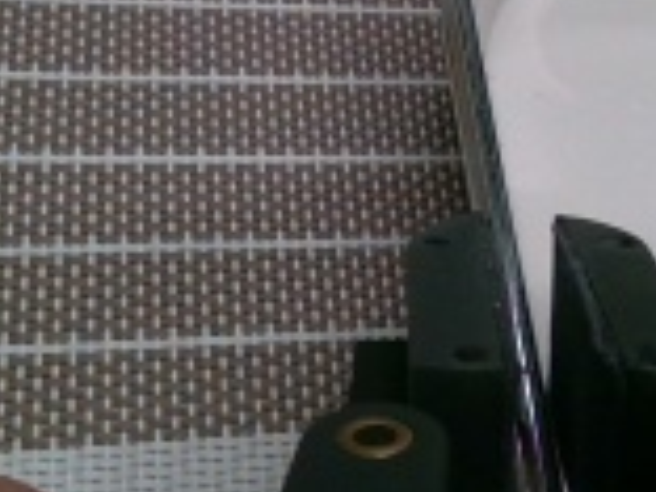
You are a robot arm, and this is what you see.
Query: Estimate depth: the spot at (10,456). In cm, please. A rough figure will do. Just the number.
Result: 11
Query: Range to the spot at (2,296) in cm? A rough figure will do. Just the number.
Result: 12
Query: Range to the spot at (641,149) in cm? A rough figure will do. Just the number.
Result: 13
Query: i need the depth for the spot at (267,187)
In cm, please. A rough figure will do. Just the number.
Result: 13
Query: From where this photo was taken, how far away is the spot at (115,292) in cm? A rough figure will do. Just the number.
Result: 12
